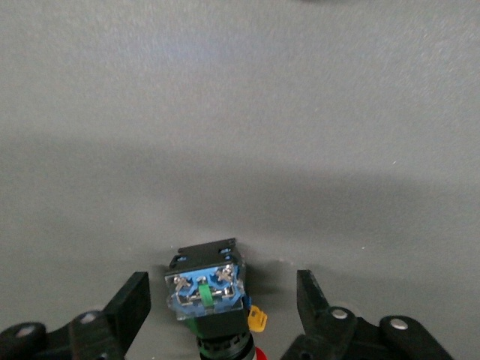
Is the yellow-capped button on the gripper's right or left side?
right
